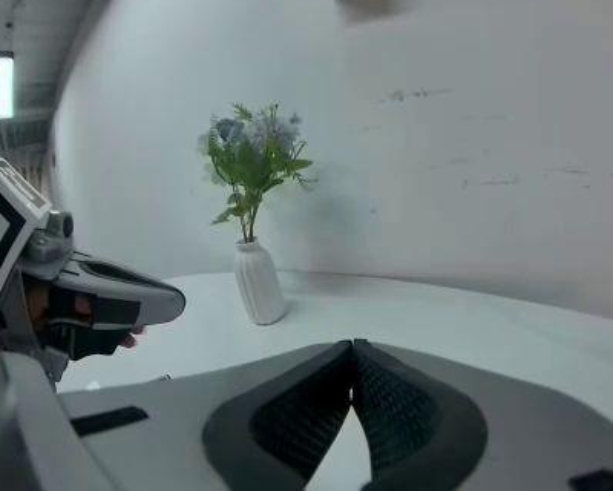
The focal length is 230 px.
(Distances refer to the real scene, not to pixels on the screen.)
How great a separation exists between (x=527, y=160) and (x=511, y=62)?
0.153 meters

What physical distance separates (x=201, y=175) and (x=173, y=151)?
14.3 centimetres

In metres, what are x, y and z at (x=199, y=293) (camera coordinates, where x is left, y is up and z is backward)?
(0.233, -0.105, -0.499)

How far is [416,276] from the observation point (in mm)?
376

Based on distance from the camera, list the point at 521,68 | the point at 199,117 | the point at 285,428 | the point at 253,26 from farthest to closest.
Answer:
the point at 199,117 > the point at 253,26 > the point at 521,68 > the point at 285,428

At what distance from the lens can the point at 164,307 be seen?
0.174 m

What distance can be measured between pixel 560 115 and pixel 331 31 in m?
0.400

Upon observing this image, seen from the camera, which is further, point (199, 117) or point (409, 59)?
point (199, 117)

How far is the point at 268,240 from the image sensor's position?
520mm

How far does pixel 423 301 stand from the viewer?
309 millimetres

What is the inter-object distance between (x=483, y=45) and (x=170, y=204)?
84.6 cm

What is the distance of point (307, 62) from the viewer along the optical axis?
0.347 m

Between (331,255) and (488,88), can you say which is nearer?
(488,88)

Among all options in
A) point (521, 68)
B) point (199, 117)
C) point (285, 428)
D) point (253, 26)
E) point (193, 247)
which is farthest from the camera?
point (193, 247)

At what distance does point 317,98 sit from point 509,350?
463mm

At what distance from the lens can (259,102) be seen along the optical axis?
1.380ft

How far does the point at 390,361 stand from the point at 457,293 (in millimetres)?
286

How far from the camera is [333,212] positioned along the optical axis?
0.419 meters

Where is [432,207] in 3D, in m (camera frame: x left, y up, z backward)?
(-0.199, 0.058, -0.326)

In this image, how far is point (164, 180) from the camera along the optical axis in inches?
26.33

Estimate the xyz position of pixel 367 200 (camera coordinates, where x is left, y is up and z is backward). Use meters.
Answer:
(-0.102, 0.077, -0.379)

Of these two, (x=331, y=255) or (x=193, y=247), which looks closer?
(x=331, y=255)

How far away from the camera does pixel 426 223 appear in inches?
13.33
